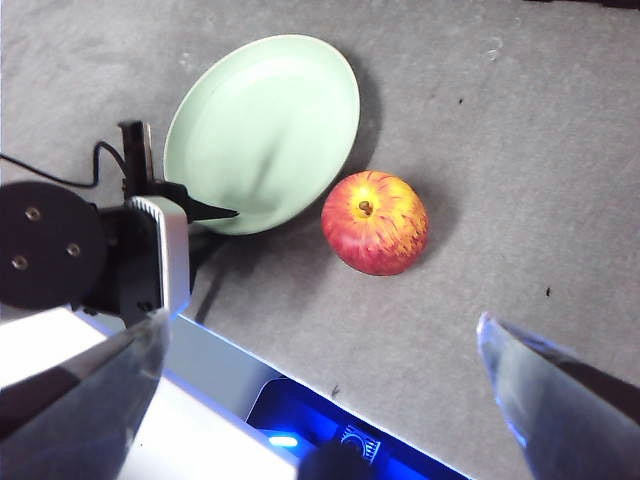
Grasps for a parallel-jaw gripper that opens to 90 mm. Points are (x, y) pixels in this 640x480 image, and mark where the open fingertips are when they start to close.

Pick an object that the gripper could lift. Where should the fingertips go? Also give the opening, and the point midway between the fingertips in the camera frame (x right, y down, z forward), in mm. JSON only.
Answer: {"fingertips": [[330, 266], [427, 187]], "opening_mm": 90, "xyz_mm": [36, -8, 323]}

